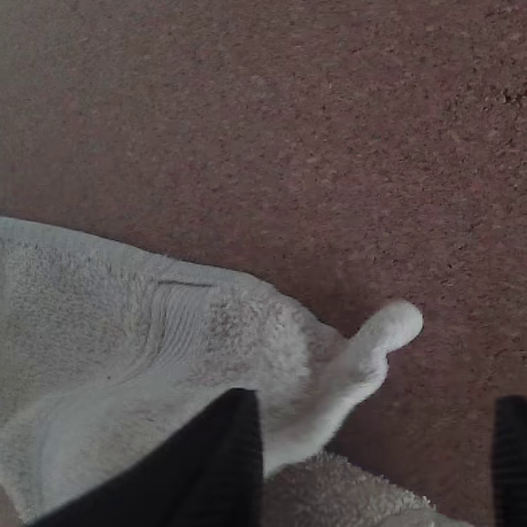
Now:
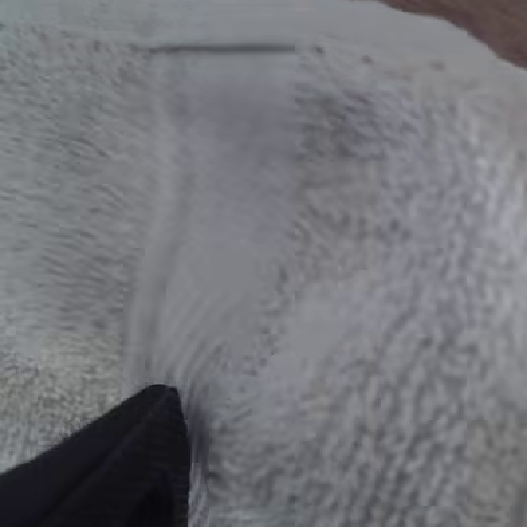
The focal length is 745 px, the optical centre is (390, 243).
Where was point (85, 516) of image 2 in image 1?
on the gripper
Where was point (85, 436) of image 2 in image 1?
on the gripper
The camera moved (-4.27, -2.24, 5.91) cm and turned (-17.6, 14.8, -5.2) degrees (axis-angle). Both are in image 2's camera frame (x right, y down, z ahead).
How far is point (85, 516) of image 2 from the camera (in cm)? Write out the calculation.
In image 1: it moves with the camera, so can't triangulate
Estimated depth ≈ 6.1 cm
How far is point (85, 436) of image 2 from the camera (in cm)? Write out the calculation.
In image 1: it moves with the camera, so can't triangulate
Estimated depth ≈ 7.2 cm
